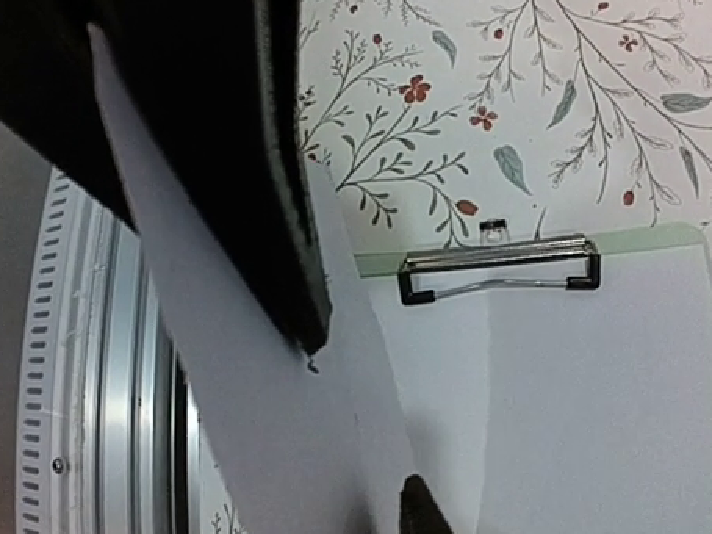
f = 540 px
Give the lateral move that would center the gripper on the metal clip at [575, 248]. Use meters. Just the number. Use signs: + is right. -> 0.106
Given the gripper's current pointing direction, how far ahead of the fingertips is the metal clip at [575, 248] (meters)? Just the number. -> 0.154
